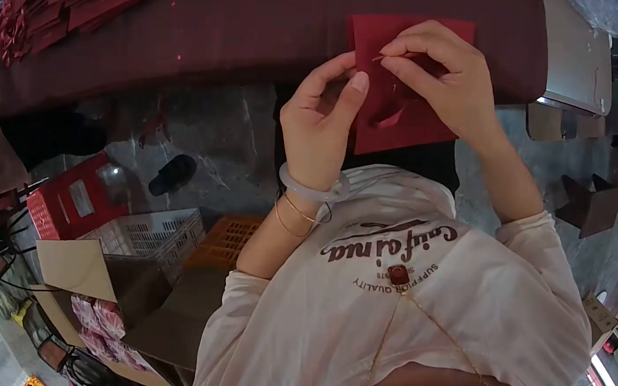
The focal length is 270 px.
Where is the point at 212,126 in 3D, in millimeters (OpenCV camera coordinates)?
(-404, -270, 1049)

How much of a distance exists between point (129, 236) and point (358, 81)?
1.599m

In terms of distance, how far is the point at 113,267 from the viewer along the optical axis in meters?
0.742

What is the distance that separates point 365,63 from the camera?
20.3cm

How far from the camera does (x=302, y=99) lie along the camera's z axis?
0.211m

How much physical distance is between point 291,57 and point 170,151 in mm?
1068

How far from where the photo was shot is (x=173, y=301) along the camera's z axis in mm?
696

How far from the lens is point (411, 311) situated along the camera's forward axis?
19.8cm

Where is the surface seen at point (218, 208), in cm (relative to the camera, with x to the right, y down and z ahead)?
(-43.3, 8.0, 123.5)

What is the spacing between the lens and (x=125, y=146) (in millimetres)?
1140

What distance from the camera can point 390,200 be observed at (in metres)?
0.384

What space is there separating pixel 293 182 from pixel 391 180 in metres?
0.241

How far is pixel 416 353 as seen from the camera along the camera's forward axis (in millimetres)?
157

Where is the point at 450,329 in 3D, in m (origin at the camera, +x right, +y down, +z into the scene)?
(0.110, 0.111, 0.172)

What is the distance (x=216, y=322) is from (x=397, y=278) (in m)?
0.188

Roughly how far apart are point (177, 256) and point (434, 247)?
98.7 centimetres

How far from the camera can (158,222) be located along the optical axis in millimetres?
1269

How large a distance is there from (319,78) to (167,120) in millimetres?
1095
